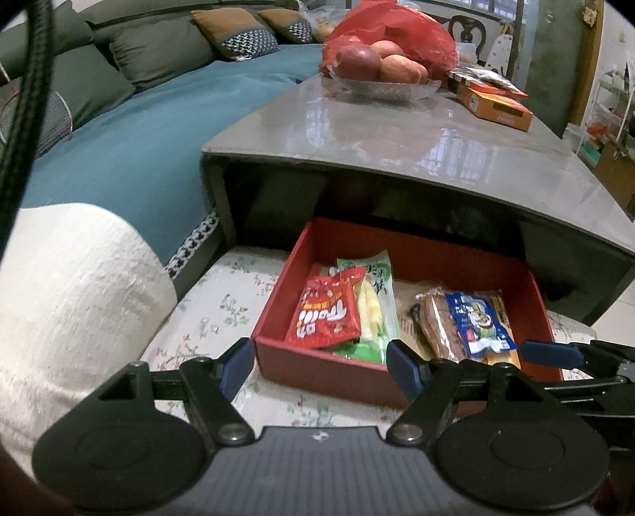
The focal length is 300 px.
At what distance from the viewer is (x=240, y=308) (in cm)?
33.1

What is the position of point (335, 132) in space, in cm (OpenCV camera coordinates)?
(1.9, -17.9, 34.0)

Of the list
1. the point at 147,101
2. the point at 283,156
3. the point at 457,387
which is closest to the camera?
the point at 457,387

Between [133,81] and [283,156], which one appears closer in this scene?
[283,156]

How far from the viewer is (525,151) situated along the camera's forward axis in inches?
14.34

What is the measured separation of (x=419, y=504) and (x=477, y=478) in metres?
0.012

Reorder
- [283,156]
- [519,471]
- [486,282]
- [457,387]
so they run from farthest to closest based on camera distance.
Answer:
[486,282] > [283,156] > [457,387] > [519,471]

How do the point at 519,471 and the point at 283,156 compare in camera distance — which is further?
the point at 283,156

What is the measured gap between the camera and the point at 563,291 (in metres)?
0.310

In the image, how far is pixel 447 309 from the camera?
305 mm

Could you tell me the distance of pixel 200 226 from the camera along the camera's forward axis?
339 mm

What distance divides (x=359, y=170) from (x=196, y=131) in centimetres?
22.8

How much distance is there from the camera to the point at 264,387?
264 mm

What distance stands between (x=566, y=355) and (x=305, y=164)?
29.1 centimetres

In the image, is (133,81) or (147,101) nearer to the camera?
(147,101)

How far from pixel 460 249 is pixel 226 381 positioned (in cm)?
30.9

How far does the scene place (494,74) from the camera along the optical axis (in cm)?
48.2

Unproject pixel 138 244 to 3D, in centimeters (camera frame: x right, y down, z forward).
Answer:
(-17.2, -3.0, 24.1)

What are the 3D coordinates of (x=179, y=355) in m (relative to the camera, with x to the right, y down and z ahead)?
(-0.150, 0.085, 0.283)

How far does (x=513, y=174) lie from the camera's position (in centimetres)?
29.5

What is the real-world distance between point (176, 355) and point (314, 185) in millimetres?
240

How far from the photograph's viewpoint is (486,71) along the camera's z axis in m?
0.494

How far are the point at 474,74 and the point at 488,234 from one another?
51.2 centimetres
